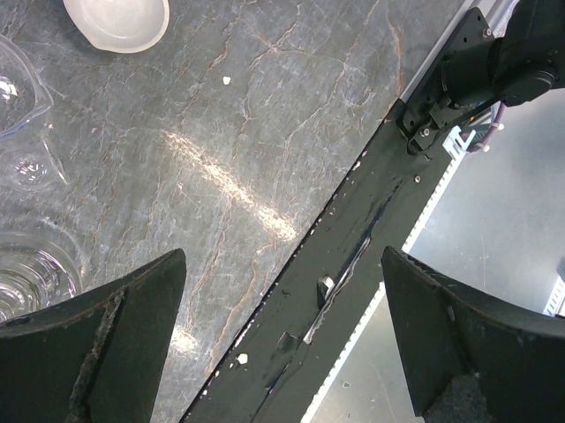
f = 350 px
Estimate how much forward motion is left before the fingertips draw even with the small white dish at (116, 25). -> 17.2 centimetres.
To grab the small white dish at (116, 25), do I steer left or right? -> Left.
